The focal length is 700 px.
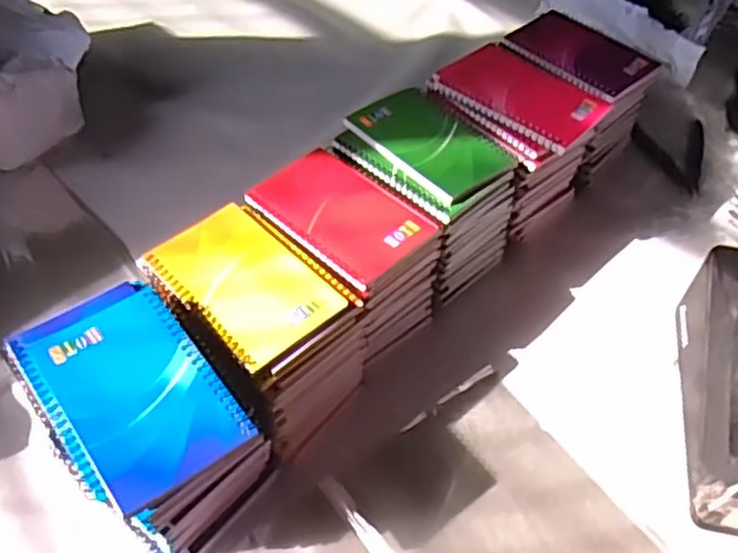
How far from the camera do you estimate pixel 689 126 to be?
0.78m

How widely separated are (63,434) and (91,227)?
1.008 ft

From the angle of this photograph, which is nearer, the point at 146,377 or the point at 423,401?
the point at 146,377

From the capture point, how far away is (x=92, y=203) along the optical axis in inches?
27.13

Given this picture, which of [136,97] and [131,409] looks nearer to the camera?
[131,409]

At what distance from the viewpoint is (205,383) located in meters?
0.41

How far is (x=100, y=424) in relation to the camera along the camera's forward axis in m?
0.40

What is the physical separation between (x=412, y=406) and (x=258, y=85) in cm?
43.1

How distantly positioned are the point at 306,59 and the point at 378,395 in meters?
0.45

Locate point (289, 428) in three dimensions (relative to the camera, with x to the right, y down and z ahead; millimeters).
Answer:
(-57, 109, 505)

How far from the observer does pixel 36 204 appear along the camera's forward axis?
2.267 ft

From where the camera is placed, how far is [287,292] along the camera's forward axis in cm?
48.5

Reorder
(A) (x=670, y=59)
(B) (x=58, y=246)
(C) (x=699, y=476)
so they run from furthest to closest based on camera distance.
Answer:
(A) (x=670, y=59) → (B) (x=58, y=246) → (C) (x=699, y=476)

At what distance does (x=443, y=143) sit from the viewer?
1.894ft

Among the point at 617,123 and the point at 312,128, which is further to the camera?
the point at 312,128

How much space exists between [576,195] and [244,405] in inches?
16.95

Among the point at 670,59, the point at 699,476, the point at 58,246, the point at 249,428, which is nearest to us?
the point at 249,428

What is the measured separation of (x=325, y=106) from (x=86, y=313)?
419mm

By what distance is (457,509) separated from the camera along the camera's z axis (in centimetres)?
50.3

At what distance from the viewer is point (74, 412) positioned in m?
0.40

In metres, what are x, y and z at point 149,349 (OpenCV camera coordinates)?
(-0.133, 0.045, 0.428)

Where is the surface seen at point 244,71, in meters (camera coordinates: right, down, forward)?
(-0.142, -0.235, 0.806)

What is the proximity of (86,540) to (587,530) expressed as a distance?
349mm
